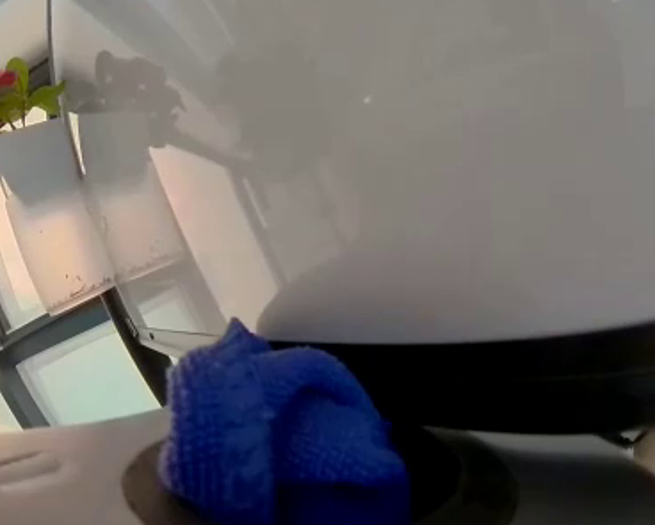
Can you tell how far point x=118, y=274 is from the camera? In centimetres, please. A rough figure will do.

Point x=118, y=274 sits about 19 centimetres away.

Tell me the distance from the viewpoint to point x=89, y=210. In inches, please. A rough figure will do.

It's 7 inches away.

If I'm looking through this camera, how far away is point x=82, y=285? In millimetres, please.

Roughly 166 millimetres.

